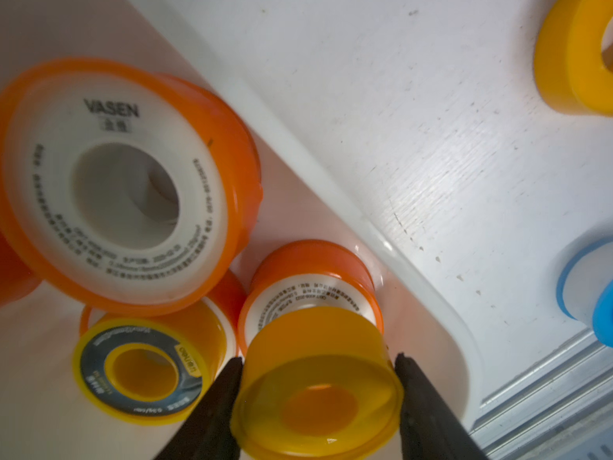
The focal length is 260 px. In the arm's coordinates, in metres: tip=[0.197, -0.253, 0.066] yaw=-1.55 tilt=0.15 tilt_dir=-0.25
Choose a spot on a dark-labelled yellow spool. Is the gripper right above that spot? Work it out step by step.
Dark-labelled yellow spool: pixel (141, 373)
Where the gripper would land: (332, 370)
Offset right in the image: about -0.082 m
Offset up in the image: about -0.016 m
Image right, in the arm's axes = (cos(yaw), sin(yaw)) = (cos(-1.55), sin(-1.55)) = (0.021, -1.000)
Image up, in the arm's axes = (-sin(yaw), cos(yaw)) = (1.000, 0.021)
Move = offset right * image right + offset up * image up = -0.082 * (0.021, -1.000) + (-0.016) * (1.000, 0.021) = (-0.018, 0.082) m
New position = tip + move = (0.197, -0.253) + (-0.018, 0.082) = (0.179, -0.171) m
Length of the move = sqrt((-0.018)^2 + 0.082^2) = 0.084 m
Lined up (within 0.02 m)? 0.084 >= 0.02, so no
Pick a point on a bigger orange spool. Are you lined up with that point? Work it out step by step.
Bigger orange spool: pixel (114, 184)
Where the gripper would land: (332, 370)
Offset right in the image: about -0.072 m
Offset up in the image: about 0.062 m
Image right, in the arm's axes = (cos(yaw), sin(yaw)) = (cos(-1.55), sin(-1.55)) = (0.021, -1.000)
Image up, in the arm's axes = (-sin(yaw), cos(yaw)) = (1.000, 0.021)
Move = offset right * image right + offset up * image up = -0.072 * (0.021, -1.000) + 0.062 * (1.000, 0.021) = (0.060, 0.073) m
New position = tip + move = (0.197, -0.253) + (0.060, 0.073) = (0.257, -0.180) m
Length of the move = sqrt(0.060^2 + 0.073^2) = 0.094 m
Lined up (within 0.02 m)? 0.094 >= 0.02, so no
